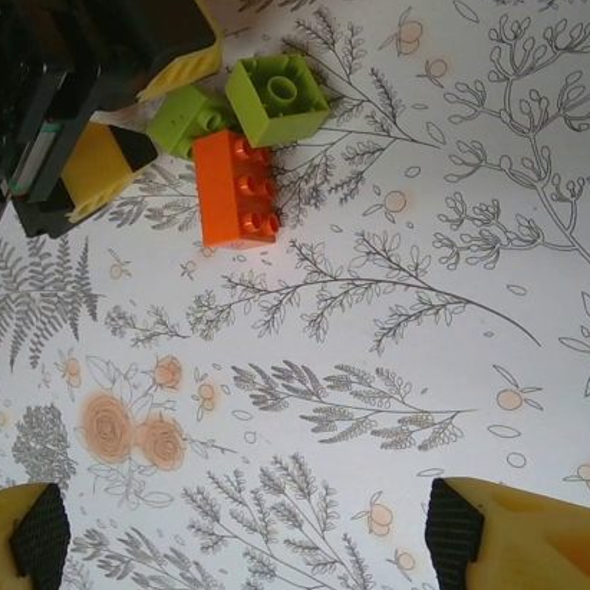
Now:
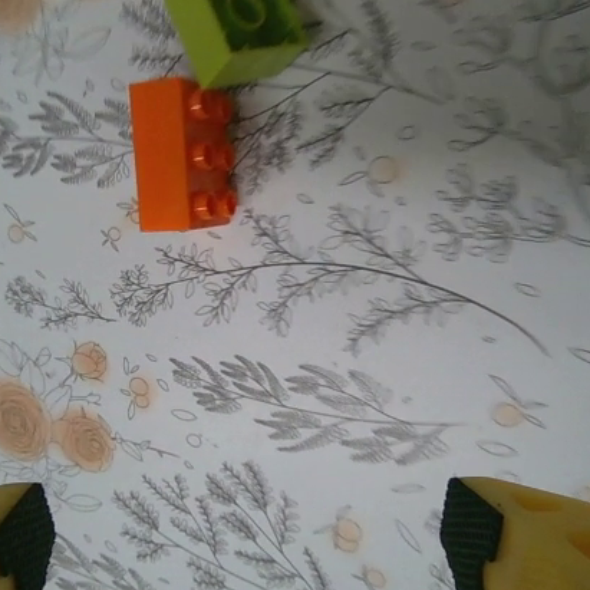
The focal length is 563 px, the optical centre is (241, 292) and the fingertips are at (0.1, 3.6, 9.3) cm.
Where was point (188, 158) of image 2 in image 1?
[236, 186]
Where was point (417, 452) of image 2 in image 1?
[435, 438]
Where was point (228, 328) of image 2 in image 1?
[278, 337]
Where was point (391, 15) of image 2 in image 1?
[395, 86]
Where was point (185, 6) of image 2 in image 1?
[238, 90]
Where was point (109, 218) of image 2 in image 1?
[187, 254]
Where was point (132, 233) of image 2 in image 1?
[204, 264]
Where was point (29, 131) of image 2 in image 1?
[130, 192]
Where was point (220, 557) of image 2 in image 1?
[271, 546]
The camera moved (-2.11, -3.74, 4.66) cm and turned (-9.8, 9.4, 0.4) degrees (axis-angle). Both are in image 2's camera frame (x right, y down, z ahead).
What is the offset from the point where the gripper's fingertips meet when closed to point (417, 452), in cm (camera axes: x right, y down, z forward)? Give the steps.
Match in image 1: (435, 438)
Lens distortion: small
Without the rotation = (435, 438) rotated by (9.8, -9.4, -0.4) degrees = (333, 334)
Shift in y = 334 - 452 = -118 px
Pixels from centre = 334 - 292 = 42 px
Depth = (focal length * move down - pixels from centre * move ahead) / shift = (563 * (-3.74) - 42 * 4.66) / (-118) = (-2105.62 - 195.72) / (-118) = -2301.34 / (-118) = 19.5 cm
Right of the camera = (x - centre x) * depth / focal length = (417 - 241) * 19.5 / 563 = 6.1 cm
Down from the camera = (y - centre y) * depth / focal length = (452 - 292) * 19.5 / 563 = 5.5 cm
From the fingertips = (right, down, depth) - fingertips = (6.1, 5.5, 19.5) - (0.1, 3.6, 9.3) = (6.0, 1.9, 10.2) cm
Is that point where the fingertips would close? no
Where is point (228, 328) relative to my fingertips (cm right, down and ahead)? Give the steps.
Match in image 1: (278, 337)
Lens distortion: small
Without the rotation = (278, 337) rotated by (9.8, -9.4, -0.4) degrees = (185, 240)
Shift in y = 240 - 328 = -88 px
Pixels from centre = 240 - 292 = -52 px
Depth = (focal length * move down - pixels from centre * move ahead) / shift = (563 * (-3.74) - (-52) * 4.66) / (-88) = (-2105.62 - (-242.32)) / (-88) = -1863.3 / (-88) = 21.2 cm
Right of the camera = (x - centre x) * depth / focal length = (228 - 241) * 21.2 / 563 = -0.5 cm
Down from the camera = (y - centre y) * depth / focal length = (328 - 292) * 21.2 / 563 = 1.4 cm
From the fingertips = (right, down, depth) - fingertips = (-0.5, 1.4, 21.2) - (0.1, 3.6, 9.3) = (-0.6, -2.2, 11.9) cm
Is that point where the fingertips would close? no
